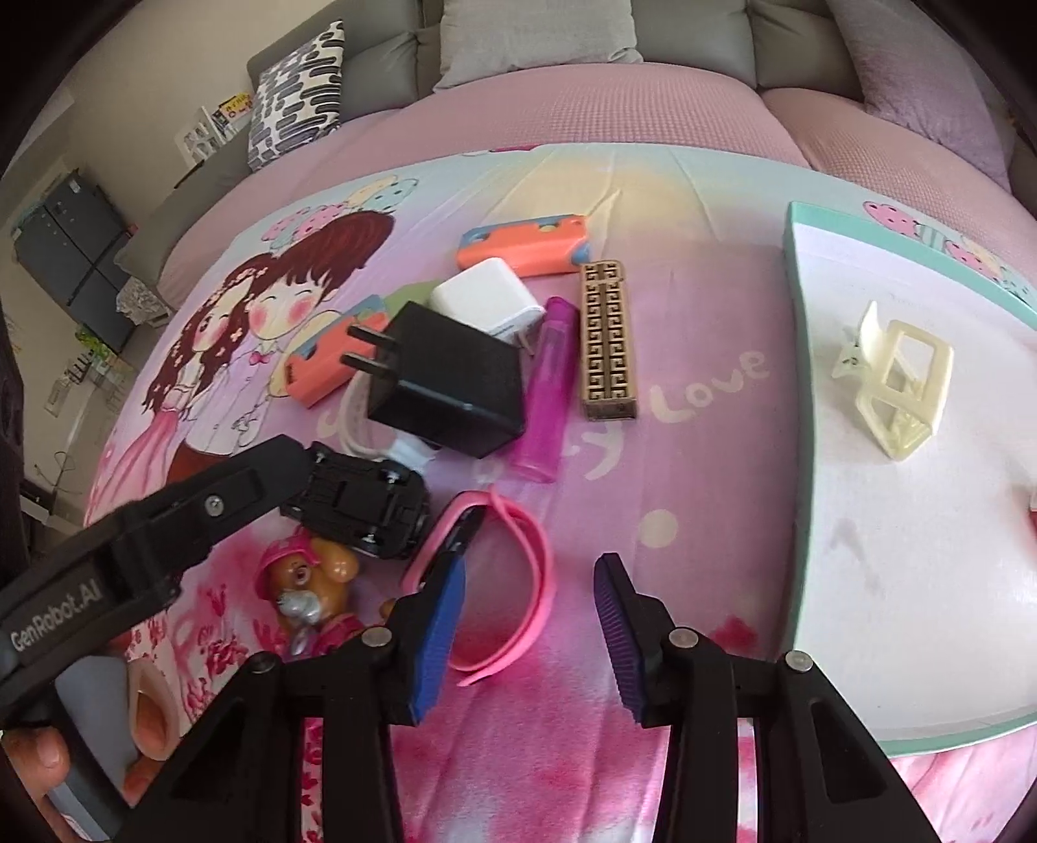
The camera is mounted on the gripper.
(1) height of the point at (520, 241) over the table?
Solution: Approx. 0.017 m
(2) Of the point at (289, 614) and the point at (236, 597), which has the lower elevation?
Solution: The point at (236, 597)
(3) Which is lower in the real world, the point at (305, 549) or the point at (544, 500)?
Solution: The point at (544, 500)
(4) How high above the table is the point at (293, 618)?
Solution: Approx. 0.027 m
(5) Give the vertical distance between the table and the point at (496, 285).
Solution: Approx. 0.019 m
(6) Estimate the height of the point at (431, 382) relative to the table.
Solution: Approx. 0.043 m
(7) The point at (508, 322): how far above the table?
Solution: Approx. 0.015 m
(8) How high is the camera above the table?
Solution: Approx. 0.134 m
